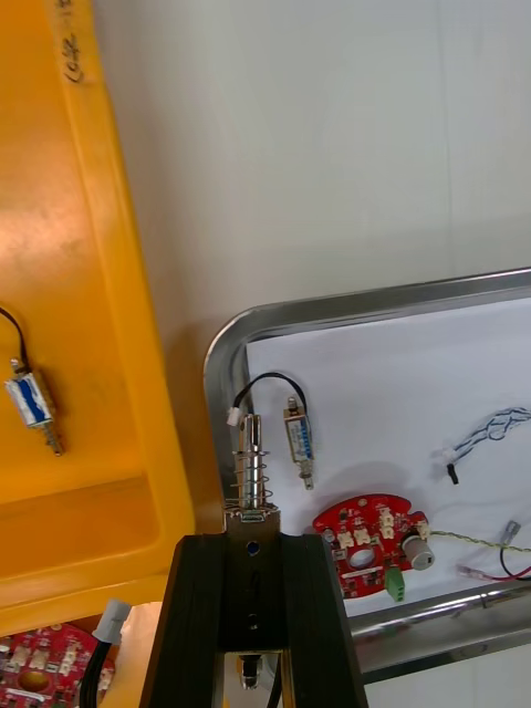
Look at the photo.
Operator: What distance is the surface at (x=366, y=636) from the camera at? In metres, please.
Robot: 0.300
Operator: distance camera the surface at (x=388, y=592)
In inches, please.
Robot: 11.7
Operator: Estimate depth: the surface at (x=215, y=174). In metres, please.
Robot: 0.241
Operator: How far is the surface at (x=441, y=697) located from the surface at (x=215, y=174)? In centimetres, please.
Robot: 42.0
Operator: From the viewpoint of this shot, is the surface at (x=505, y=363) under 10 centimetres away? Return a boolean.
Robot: False
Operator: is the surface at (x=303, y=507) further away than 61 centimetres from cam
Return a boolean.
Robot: False
